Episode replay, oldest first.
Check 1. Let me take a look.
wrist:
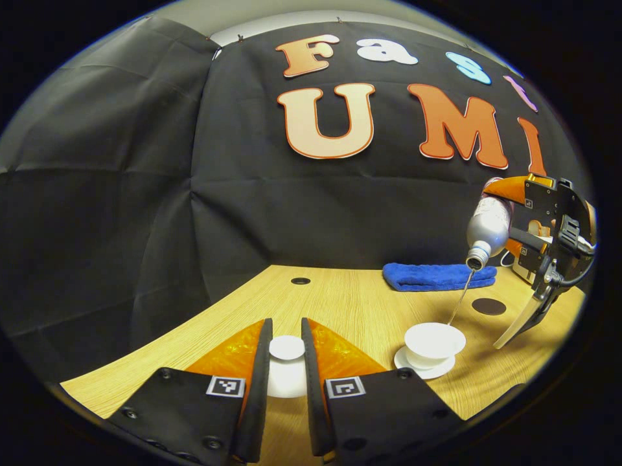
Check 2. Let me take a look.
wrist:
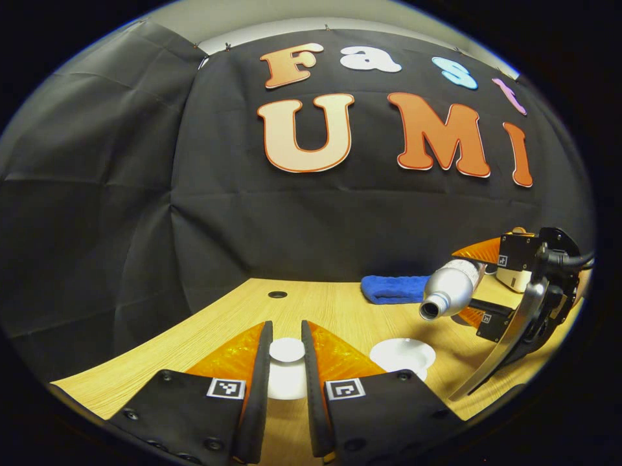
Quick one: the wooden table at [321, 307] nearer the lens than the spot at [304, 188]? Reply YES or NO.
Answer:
YES.
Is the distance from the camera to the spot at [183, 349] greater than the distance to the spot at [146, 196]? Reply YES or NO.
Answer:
NO.
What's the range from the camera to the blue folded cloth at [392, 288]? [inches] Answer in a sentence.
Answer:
The camera is separated from the blue folded cloth at [392, 288] by 20.2 inches.
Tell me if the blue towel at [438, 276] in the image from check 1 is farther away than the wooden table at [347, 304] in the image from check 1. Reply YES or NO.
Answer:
YES.
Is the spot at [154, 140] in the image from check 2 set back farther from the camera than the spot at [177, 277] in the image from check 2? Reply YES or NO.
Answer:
NO.
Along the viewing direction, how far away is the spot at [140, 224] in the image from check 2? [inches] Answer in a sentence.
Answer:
The spot at [140, 224] in the image from check 2 is at a depth of 18.1 inches.
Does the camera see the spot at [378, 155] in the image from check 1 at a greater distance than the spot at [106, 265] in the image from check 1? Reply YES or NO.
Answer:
YES.
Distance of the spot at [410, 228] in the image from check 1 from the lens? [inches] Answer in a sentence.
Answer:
The camera sees the spot at [410, 228] in the image from check 1 at a depth of 23.9 inches.
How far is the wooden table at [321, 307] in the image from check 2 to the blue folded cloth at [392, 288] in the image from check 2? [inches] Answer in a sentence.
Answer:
The blue folded cloth at [392, 288] in the image from check 2 lies at a distance from the wooden table at [321, 307] in the image from check 2 of about 7.9 inches.
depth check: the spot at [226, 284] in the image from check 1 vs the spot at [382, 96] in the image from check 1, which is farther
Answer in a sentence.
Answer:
Of the spot at [226, 284] in the image from check 1 and the spot at [382, 96] in the image from check 1, the camera is farther from the spot at [226, 284] in the image from check 1.
